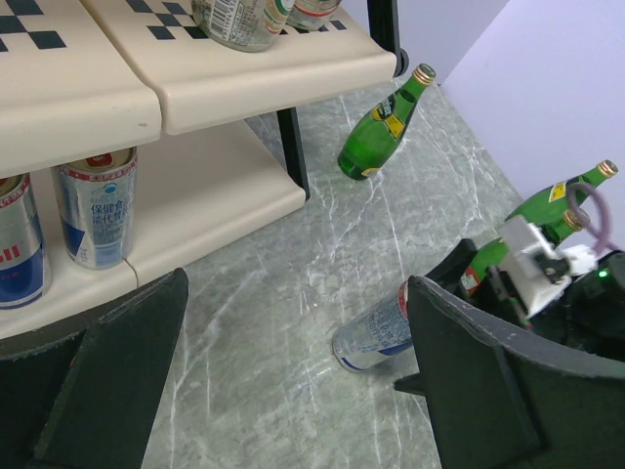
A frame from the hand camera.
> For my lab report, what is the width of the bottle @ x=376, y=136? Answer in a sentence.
I'd estimate 5.2 cm.
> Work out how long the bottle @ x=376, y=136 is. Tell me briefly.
Somewhere around 18.6 cm.
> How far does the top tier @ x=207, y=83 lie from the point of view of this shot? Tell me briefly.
Around 21.4 cm.
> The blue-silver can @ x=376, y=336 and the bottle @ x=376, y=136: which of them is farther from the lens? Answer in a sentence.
The bottle is more distant.
